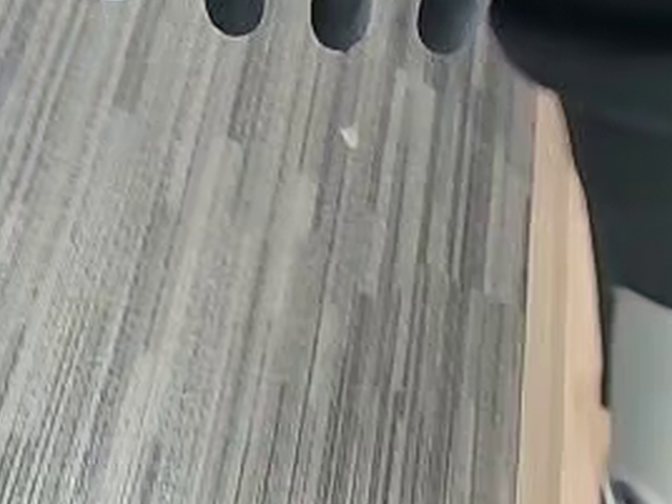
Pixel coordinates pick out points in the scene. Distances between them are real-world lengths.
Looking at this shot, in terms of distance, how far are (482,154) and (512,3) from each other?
1.105m

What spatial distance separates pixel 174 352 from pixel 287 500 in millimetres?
189

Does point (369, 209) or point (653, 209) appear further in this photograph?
point (369, 209)

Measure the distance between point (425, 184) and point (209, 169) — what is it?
34.3cm

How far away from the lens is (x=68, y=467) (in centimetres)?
64.9

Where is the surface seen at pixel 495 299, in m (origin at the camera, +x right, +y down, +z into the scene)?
(0.218, 0.064, 1.092)

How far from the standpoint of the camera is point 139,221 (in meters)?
0.745

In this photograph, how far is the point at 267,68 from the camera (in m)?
0.907

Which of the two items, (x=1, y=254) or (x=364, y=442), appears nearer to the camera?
(x=1, y=254)

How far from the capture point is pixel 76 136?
72.2 cm

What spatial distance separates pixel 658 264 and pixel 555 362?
1031mm

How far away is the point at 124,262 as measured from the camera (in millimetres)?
725

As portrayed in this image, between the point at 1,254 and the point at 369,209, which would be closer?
the point at 1,254

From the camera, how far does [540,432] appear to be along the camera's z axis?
102.2 centimetres

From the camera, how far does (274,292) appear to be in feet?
2.741

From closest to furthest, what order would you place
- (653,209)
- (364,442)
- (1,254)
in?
(653,209), (1,254), (364,442)

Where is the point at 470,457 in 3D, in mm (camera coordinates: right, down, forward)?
(164, 251, 985)

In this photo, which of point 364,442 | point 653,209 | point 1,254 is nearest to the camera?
point 653,209

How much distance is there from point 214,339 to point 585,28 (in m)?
0.728

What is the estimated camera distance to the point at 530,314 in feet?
3.544

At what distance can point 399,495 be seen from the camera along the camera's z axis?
2.920 ft

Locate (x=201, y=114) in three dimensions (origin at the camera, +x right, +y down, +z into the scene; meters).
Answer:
(-0.143, -0.149, 0.826)

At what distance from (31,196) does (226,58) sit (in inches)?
11.56
